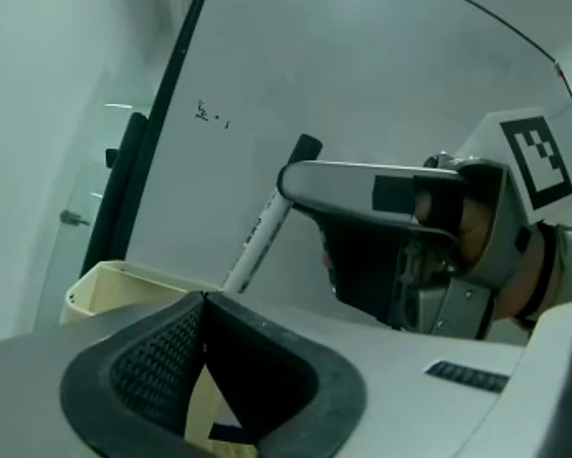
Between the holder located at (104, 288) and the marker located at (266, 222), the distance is 15.2 cm.
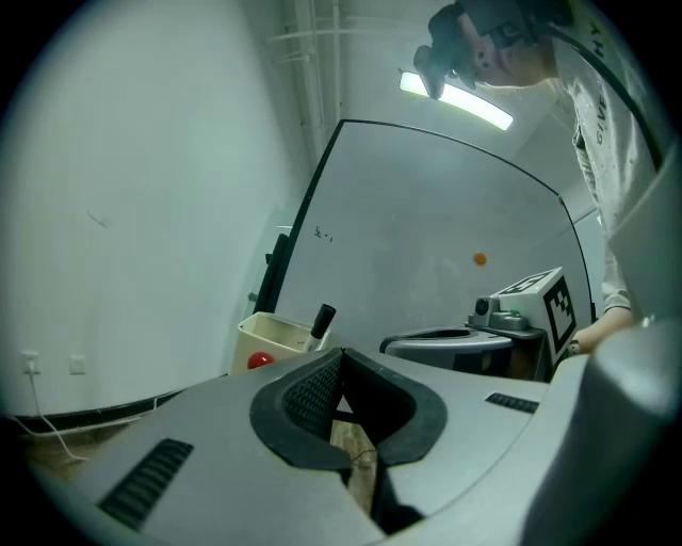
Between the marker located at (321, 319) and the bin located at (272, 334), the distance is 11.7 cm.
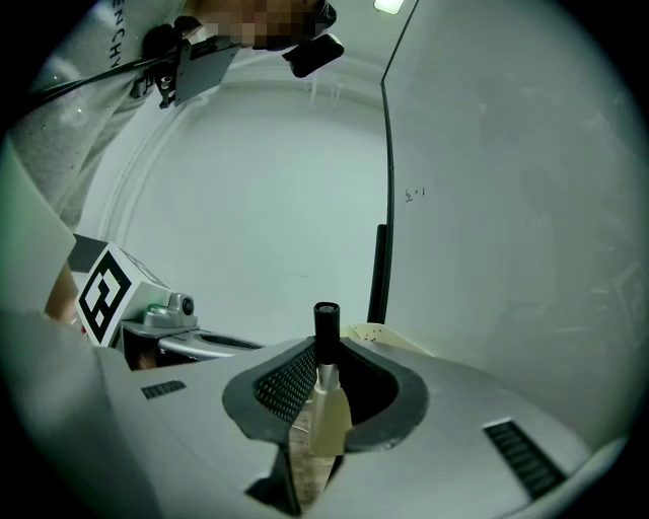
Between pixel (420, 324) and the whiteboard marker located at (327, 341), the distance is 11.8 cm.
